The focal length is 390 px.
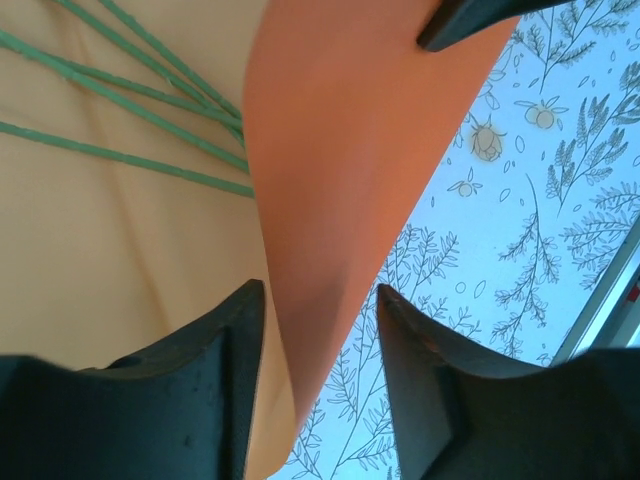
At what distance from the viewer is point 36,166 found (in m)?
0.209

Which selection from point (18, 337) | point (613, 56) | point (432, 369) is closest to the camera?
point (432, 369)

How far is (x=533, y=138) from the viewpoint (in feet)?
0.742

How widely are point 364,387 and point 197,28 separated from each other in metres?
0.221

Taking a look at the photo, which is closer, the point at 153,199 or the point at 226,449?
the point at 226,449

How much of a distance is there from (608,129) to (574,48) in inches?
2.04

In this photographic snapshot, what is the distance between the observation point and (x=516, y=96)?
0.226 metres

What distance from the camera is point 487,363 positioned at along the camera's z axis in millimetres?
72

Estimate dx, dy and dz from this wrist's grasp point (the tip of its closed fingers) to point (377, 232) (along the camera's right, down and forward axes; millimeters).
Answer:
(31, -23, 57)

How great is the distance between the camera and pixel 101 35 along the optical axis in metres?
0.212

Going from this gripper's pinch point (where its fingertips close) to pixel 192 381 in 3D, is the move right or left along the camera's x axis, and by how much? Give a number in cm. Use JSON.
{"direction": "left", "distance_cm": 2.3}

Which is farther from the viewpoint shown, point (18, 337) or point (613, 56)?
point (613, 56)

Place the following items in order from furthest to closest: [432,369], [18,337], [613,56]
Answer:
[613,56], [18,337], [432,369]

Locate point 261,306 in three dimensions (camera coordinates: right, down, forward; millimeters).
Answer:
(-20, 24, 144)

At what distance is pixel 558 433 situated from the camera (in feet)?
0.132

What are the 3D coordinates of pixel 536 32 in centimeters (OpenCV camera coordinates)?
(12.9, -12.2, 22.7)

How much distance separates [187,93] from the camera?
0.698 ft

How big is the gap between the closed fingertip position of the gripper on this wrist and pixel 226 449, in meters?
0.069

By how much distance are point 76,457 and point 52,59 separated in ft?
0.773

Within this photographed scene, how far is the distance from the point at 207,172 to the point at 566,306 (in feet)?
0.718

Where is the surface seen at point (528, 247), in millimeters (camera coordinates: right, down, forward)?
(123, 4, 225)

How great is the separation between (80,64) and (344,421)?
0.799 feet

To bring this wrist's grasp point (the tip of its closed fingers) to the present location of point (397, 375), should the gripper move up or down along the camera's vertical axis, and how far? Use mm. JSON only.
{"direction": "down", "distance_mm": 17}

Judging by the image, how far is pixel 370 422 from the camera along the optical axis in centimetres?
21.8

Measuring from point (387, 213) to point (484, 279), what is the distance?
0.233 feet

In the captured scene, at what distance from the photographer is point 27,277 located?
20.8 cm

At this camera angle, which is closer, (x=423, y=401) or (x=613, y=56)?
(x=423, y=401)
